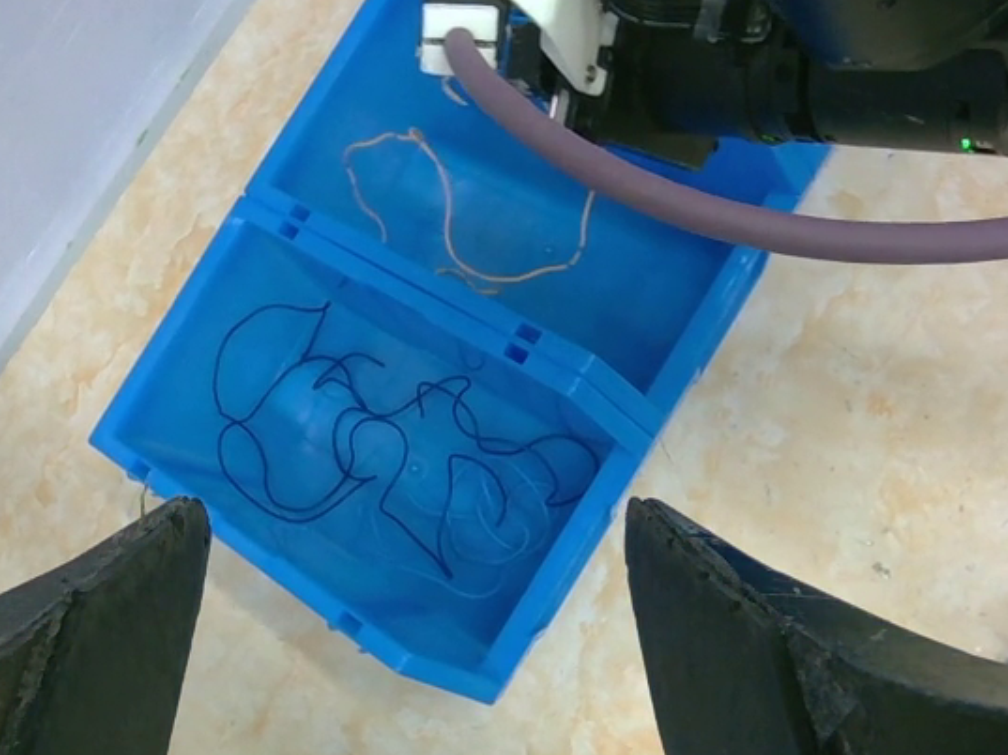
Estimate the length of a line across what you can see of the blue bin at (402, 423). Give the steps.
True size ≈ 24.1 cm
Edge pixels: (230, 215), (631, 474)
Apparent size = √((631 - 230)² + (474 - 215)²) = 477 px
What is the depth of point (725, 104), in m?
0.244
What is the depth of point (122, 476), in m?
0.538
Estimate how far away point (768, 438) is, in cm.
43.1
